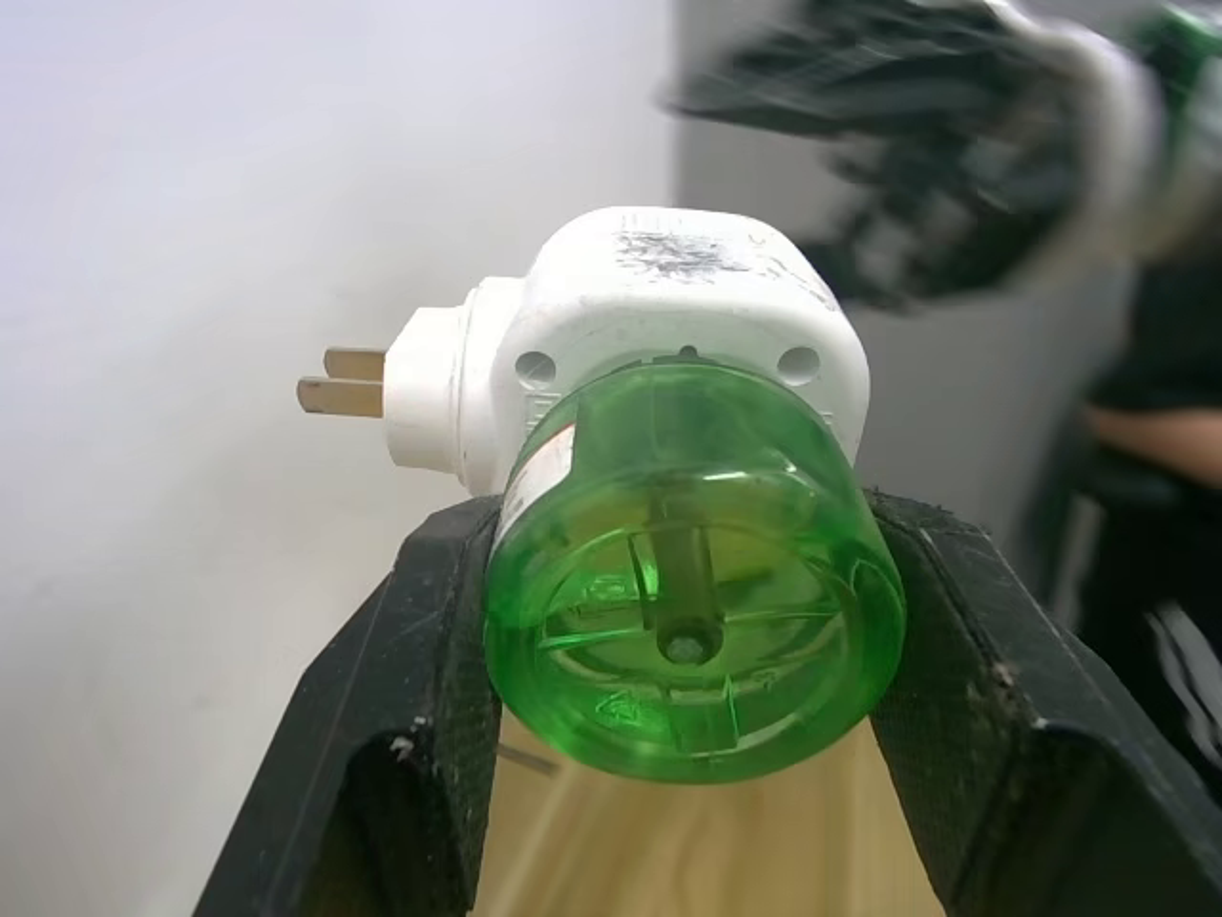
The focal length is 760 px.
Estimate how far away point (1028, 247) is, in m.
0.17
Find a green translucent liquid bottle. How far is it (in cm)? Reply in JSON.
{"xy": [694, 625], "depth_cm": 7.2}
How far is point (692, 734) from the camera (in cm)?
8.0
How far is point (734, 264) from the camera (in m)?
0.10
